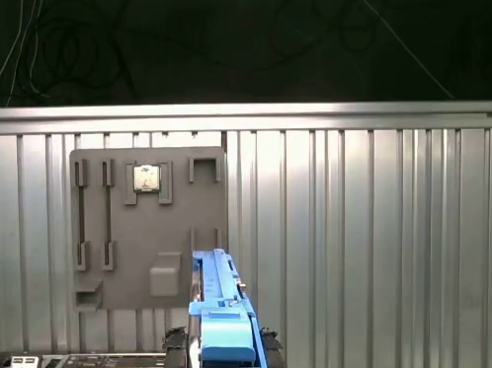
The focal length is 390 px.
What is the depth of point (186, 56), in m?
1.348
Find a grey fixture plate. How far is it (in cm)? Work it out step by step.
Location: (150, 229)
Edges: (148, 148), (151, 307)
Span in pixels = sqrt((151 - 148)**2 + (307 - 148)**2) = 159 px
Actual span ~ 21.6 cm
Depth = focal length * actual span / span in pixels = 390 * 21.6 / 159 = 53.0 cm
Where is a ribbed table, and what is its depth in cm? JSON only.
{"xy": [369, 252], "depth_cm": 53.3}
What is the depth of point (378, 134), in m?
0.527
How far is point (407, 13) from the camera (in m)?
1.338
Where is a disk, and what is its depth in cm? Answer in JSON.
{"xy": [218, 286], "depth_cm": 18.5}
